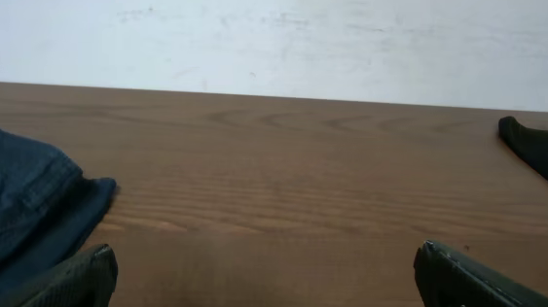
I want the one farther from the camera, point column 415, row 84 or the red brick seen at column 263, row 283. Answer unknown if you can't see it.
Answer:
unknown
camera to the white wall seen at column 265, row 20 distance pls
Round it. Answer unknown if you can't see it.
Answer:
21 in
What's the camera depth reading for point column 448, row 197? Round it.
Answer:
16 in
